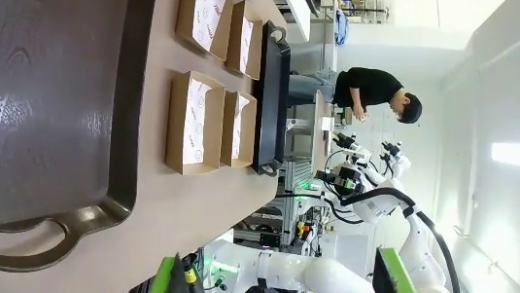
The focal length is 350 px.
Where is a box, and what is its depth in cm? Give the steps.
Location: (216, 95)
Edge pixels: (191, 175), (199, 73)
Apparent span = √((199 - 191)² + (175 - 73)²) = 102 px
True span ≈ 15.7 cm
Distance from the camera = focal length · true span / apparent span = 350 · 15.7 / 102 = 53.9 cm
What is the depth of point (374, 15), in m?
4.518
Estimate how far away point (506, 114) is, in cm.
282.3
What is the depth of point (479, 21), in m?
3.956
